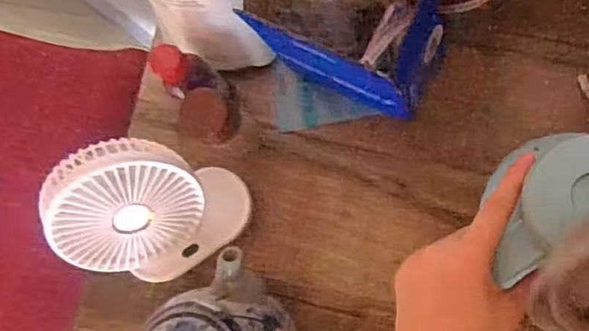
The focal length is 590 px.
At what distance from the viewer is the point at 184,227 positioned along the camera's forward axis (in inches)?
22.87

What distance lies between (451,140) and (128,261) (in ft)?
1.077

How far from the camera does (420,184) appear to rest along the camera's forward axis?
598 mm

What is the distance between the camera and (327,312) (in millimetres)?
592

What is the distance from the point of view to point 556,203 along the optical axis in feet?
1.068

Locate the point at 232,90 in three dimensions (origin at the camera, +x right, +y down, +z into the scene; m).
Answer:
(-0.055, -0.072, 0.653)

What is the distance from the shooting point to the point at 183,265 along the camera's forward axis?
0.638 m

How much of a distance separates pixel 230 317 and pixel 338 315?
113 millimetres

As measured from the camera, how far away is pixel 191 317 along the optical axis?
0.531 meters

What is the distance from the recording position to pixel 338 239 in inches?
23.88

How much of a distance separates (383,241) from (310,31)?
20.8 centimetres

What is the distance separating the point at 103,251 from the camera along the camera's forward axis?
0.555 m

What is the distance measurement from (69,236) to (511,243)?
362 millimetres

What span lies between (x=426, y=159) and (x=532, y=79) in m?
0.140

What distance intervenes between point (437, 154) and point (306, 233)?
15.8 cm

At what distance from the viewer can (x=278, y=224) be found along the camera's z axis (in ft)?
2.035

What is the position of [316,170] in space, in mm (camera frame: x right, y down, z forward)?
(27, 7, 626)

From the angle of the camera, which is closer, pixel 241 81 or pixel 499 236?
pixel 499 236

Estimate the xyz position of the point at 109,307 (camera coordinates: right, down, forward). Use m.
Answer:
(-0.186, 0.154, 0.672)
